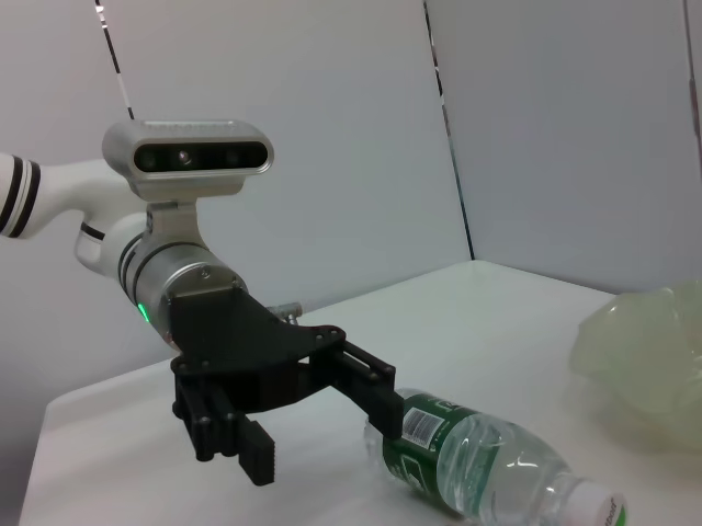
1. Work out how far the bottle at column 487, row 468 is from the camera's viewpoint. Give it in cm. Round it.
~37 centimeters
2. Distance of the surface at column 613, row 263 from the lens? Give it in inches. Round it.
~28 inches
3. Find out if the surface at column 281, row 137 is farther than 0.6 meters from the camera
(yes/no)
yes
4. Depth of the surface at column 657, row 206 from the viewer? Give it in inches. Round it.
~25 inches
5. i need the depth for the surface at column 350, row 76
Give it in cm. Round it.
~87 centimeters
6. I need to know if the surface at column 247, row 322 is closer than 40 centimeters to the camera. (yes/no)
yes
